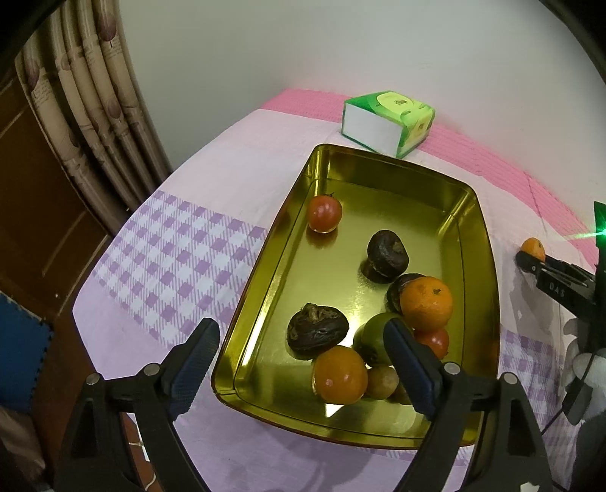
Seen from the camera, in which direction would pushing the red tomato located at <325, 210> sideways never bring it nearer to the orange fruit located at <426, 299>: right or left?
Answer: Left
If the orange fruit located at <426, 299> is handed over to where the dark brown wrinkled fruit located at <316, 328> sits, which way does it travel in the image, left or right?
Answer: Left
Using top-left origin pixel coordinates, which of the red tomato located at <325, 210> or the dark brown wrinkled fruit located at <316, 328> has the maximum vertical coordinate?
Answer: The dark brown wrinkled fruit
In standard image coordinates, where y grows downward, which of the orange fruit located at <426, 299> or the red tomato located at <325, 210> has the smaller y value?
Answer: The red tomato
